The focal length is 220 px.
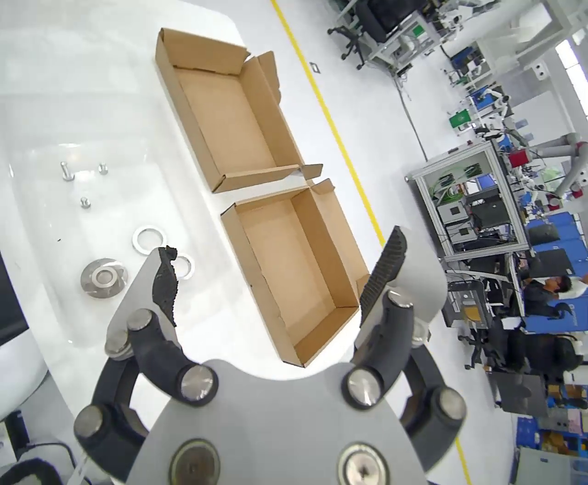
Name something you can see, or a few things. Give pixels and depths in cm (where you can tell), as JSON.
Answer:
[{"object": "ring", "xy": [149, 239]}, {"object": "bolts", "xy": [67, 171], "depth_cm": 31.6}, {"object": "disc", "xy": [103, 277], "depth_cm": 31.3}]

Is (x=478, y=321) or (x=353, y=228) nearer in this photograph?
(x=353, y=228)

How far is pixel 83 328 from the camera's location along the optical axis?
0.286 m

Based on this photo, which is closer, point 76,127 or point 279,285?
point 76,127

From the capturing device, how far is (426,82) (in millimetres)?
4656

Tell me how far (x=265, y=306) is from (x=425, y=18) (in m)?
4.454

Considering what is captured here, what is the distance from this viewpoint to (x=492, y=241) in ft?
8.663

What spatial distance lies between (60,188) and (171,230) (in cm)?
15.9

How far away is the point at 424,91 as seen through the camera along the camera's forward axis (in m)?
4.463

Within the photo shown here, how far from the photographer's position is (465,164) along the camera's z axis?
98.38 inches

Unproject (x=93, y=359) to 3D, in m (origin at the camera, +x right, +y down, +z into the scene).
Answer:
(-0.251, 0.167, 0.284)

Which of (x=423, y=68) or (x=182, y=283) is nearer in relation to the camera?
(x=182, y=283)

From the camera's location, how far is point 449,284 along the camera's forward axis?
251.7cm

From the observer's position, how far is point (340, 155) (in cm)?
208.9

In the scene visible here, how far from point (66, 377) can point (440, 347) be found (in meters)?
3.202

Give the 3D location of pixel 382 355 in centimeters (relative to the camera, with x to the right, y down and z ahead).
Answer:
(3.1, 3.7, 6.6)

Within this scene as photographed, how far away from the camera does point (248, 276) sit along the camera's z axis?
1.411 feet

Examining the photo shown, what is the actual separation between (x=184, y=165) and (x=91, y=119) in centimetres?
15.5
